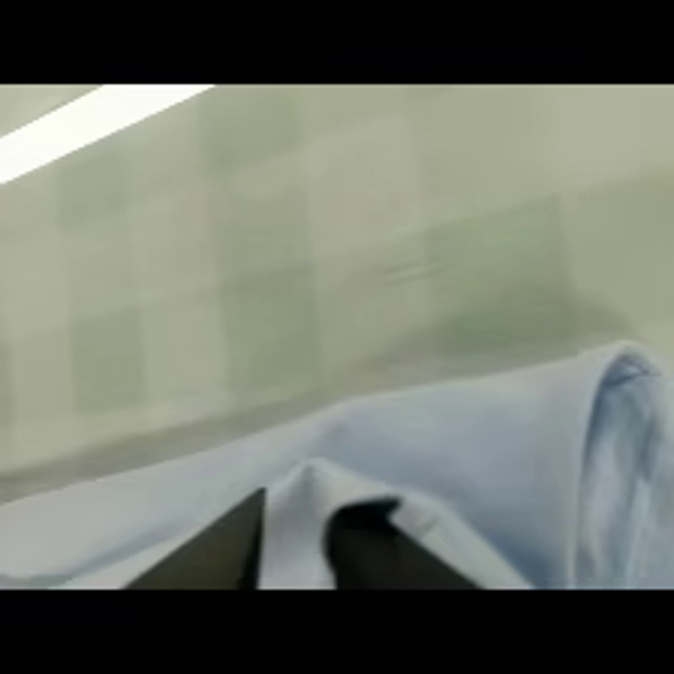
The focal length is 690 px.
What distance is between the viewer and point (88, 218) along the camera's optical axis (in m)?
0.299

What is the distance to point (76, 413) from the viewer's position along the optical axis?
300 mm

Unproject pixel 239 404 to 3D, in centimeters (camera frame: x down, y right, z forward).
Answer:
(1.1, -2.0, 25.5)

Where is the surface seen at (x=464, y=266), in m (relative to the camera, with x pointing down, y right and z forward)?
(-0.033, 0.053, 0.213)

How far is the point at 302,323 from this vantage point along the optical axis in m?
0.243

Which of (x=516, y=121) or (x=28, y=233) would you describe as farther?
(x=28, y=233)

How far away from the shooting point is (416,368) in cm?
22.0

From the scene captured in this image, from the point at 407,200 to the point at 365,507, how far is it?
103mm

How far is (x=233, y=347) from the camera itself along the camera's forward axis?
258 millimetres

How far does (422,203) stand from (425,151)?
1.6 centimetres

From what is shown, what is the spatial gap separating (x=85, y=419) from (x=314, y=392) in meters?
0.114

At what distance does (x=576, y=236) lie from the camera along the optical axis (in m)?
0.196

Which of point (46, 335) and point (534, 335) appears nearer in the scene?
point (534, 335)

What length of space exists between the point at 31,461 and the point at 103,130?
0.150 meters

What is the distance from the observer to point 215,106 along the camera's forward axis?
26.5 cm

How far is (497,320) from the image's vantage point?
0.207m

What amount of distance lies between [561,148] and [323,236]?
8.0cm

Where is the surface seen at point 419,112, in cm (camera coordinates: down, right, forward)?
(-8.4, 4.1, 22.2)

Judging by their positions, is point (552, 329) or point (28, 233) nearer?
point (552, 329)

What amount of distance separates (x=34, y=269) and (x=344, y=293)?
0.160 m

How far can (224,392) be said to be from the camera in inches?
10.21
